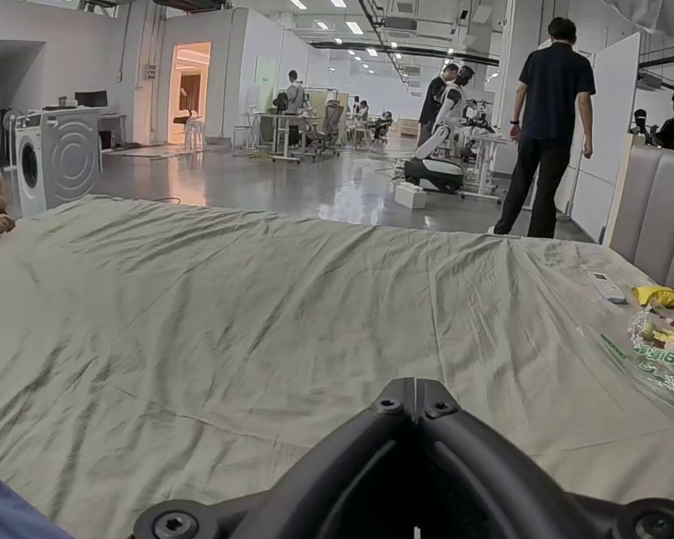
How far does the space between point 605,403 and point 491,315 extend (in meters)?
0.250

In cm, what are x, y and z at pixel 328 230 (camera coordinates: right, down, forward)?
(-2.5, -10.6, 95.3)

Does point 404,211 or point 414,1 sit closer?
point 404,211

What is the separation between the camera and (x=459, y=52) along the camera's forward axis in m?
6.122

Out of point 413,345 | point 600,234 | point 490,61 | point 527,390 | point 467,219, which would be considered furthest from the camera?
point 490,61

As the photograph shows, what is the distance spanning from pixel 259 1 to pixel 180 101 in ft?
9.202

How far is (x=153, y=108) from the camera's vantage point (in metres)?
6.639

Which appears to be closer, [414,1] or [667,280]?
[667,280]

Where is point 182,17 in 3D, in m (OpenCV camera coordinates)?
(-3.752, -5.232, 5.958)

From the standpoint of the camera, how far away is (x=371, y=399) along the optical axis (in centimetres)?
39.5

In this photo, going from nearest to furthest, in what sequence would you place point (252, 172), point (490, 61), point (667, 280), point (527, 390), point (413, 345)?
point (527, 390), point (413, 345), point (667, 280), point (252, 172), point (490, 61)

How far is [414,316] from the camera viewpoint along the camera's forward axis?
56.3 cm

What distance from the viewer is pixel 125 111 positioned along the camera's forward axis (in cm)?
616.8

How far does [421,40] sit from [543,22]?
2.931 meters

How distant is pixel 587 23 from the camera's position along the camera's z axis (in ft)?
13.231

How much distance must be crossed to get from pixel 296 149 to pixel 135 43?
4.503 metres

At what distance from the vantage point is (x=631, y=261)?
735 mm

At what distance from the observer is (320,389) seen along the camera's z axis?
409 mm

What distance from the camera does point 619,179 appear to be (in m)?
0.806

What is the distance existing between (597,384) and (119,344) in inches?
26.52

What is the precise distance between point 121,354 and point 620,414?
660mm

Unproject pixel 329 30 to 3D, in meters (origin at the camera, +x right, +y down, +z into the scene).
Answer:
(-0.414, -5.256, 6.628)

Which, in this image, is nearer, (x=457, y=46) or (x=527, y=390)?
(x=527, y=390)
